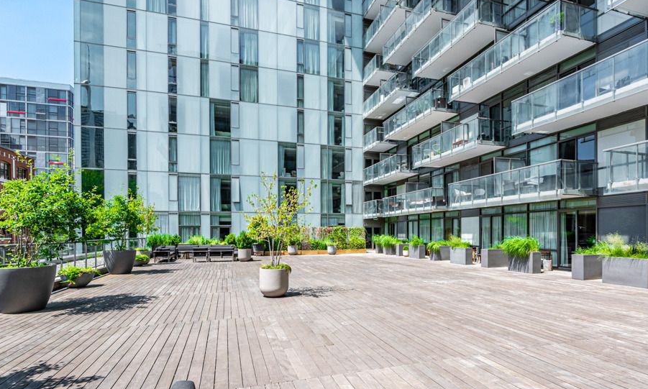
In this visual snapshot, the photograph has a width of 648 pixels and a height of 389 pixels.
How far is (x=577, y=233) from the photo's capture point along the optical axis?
44.8ft

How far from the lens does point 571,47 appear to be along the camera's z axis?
1349 cm

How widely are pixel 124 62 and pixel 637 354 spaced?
28.9 m

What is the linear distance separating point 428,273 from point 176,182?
18.9 m

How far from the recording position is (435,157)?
2038 cm

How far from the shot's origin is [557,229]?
14.6m

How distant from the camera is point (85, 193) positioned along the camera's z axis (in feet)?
31.0

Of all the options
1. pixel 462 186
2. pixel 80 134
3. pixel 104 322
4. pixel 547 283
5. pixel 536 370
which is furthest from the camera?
pixel 80 134

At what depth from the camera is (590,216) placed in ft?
43.2

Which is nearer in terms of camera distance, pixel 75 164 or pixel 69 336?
pixel 69 336

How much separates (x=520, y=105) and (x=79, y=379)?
638 inches

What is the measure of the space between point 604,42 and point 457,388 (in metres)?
14.8

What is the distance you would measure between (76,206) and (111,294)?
2.60 meters

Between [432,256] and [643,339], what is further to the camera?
[432,256]

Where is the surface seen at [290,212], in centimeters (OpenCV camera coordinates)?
(-80, 45, 918)

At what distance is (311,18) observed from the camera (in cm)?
2982

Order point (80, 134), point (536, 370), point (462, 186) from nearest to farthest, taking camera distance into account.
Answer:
point (536, 370), point (462, 186), point (80, 134)

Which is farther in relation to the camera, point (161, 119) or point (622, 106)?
point (161, 119)

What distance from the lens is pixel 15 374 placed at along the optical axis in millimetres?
4233

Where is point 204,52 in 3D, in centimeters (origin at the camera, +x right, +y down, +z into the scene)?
(-836, -1001, 2716)

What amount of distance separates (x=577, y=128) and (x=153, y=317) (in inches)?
612

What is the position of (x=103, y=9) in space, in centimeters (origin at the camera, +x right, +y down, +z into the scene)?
(-1414, -1192, 2528)

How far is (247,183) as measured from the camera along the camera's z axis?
2731 cm
